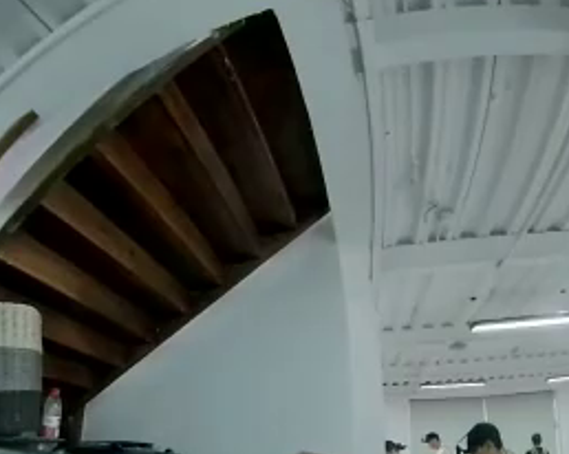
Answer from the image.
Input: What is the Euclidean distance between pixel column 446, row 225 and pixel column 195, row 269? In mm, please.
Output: roughly 1877 millimetres
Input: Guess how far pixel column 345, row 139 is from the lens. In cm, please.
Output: roughly 160.1 centimetres
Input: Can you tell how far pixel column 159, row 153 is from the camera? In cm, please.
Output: roughly 133.7 centimetres
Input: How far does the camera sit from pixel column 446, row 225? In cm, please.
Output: roughly 260.1 centimetres
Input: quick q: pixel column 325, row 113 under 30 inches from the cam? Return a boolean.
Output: false
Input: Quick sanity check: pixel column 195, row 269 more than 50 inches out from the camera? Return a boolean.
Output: true
